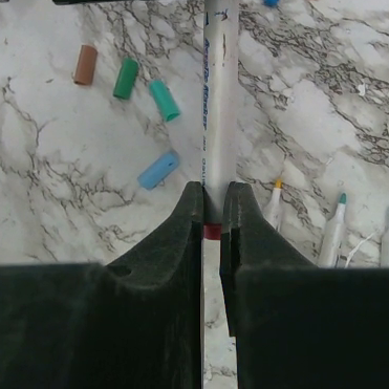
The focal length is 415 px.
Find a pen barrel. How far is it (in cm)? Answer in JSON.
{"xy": [218, 96], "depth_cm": 14.4}
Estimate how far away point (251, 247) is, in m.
0.09
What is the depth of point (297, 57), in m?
0.31
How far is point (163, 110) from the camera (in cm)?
30.3
